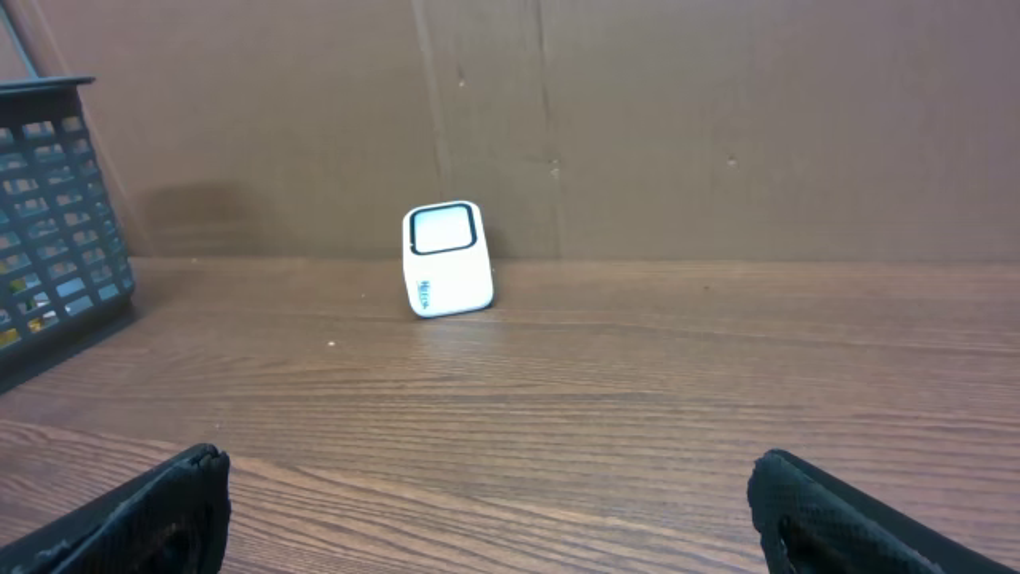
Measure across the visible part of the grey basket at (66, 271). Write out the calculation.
Actual size: about 27.1 cm
Edge pixels: (66, 77), (66, 334)
Apparent size = 334 - 77 = 257 px
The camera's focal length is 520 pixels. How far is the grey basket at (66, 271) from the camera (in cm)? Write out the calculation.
Distance = focal length * actual size / apparent size = 520 * 27.1 / 257 = 54.8 cm
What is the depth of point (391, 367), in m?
0.477
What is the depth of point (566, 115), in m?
0.578
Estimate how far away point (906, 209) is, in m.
0.511
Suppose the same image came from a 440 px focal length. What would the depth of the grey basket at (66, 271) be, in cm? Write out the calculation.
Distance = focal length * actual size / apparent size = 440 * 27.1 / 257 = 46.4 cm
